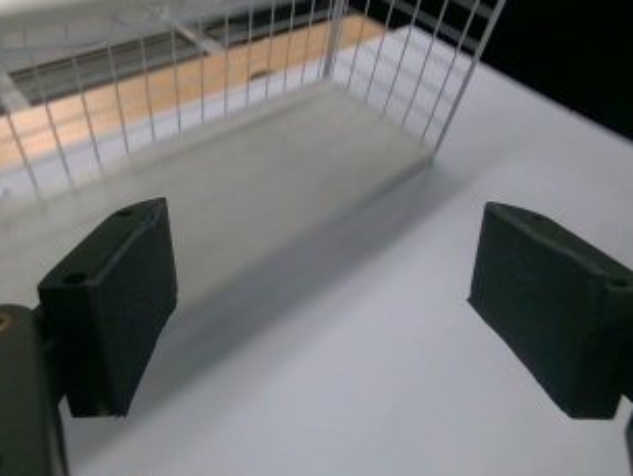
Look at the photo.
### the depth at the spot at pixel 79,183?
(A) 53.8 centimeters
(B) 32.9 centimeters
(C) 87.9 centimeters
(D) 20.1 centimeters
B

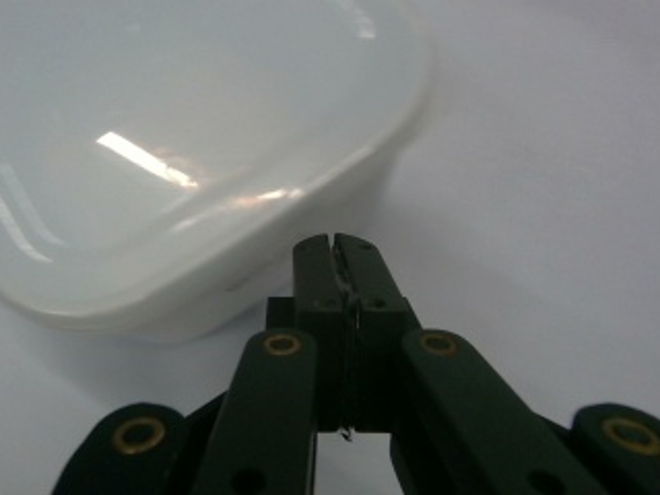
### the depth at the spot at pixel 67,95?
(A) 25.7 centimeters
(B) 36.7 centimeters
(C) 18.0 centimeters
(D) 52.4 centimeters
C

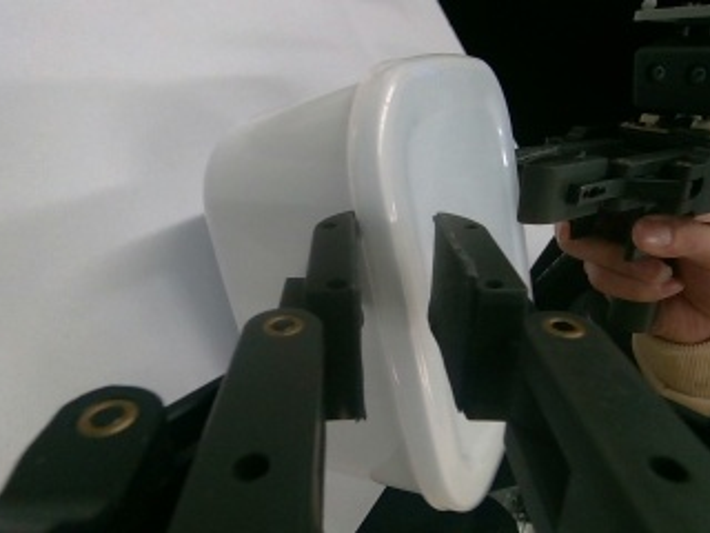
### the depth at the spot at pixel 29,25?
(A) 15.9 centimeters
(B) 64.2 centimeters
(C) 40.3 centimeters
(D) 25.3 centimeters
A

